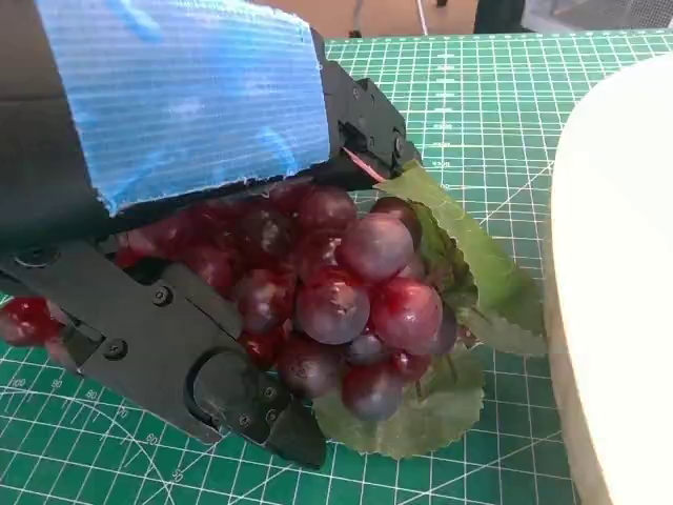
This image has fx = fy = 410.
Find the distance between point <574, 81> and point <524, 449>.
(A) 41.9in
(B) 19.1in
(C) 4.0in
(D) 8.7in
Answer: (D)
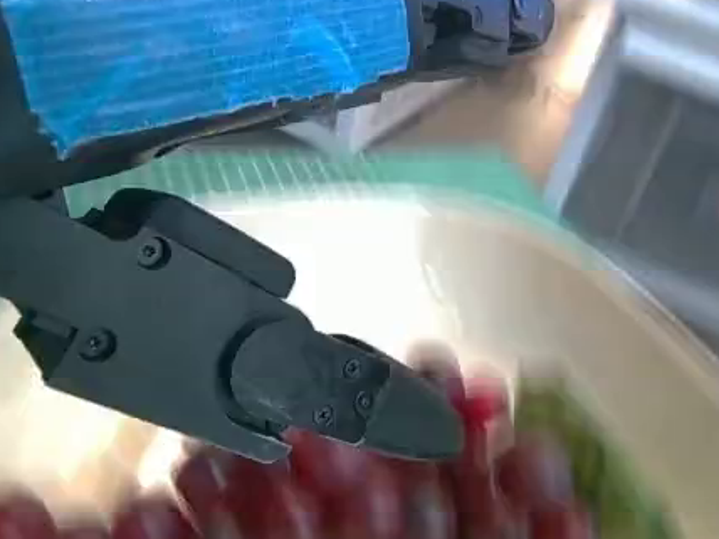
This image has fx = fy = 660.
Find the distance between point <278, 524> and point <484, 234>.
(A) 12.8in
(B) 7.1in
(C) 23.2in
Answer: (B)
